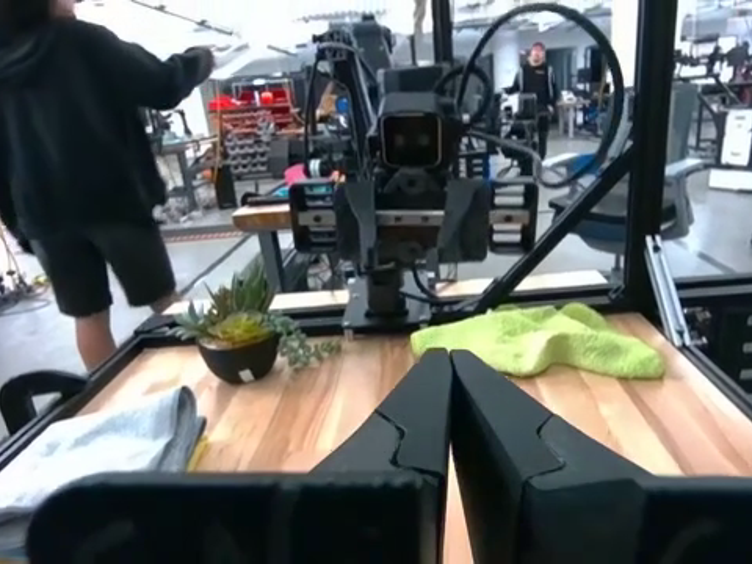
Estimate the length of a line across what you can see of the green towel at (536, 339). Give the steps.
Actual size: about 28.7 cm
Edges: (412, 336), (641, 342)
Size in pixels = sqrt((641 - 412)^2 + (342 - 336)^2) = 229 px
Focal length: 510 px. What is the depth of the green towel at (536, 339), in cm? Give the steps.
Distance from the camera = focal length * actual size / size in pixels = 510 * 28.7 / 229 = 63.9 cm
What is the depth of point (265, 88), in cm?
428.5
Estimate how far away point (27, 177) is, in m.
1.383
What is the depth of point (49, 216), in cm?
143.2
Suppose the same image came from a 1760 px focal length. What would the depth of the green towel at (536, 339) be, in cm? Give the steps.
Distance from the camera = focal length * actual size / size in pixels = 1760 * 28.7 / 229 = 220.6 cm
